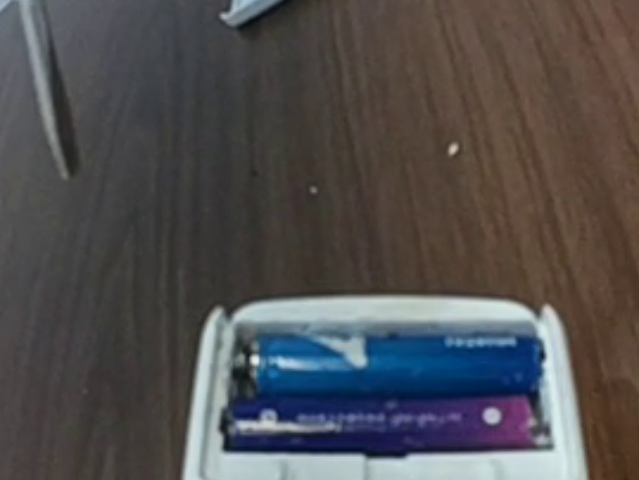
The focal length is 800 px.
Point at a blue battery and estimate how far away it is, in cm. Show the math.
Position in the image: (279, 362)
Endpoints: (238, 364), (540, 364)
Apparent span = 540 - 238 = 302 px
Physical span ≈ 4.4 cm
Distance = focal length * physical span / apparent span = 800 * 4.4 / 302 = 11.7 cm
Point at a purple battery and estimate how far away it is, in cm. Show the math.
Position in the image: (485, 421)
Endpoints: (226, 426), (535, 426)
Apparent span = 535 - 226 = 309 px
Physical span ≈ 4.2 cm
Distance = focal length * physical span / apparent span = 800 * 4.2 / 309 = 10.9 cm
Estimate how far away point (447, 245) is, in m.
0.173
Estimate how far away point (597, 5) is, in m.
0.183
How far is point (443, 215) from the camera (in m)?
0.178
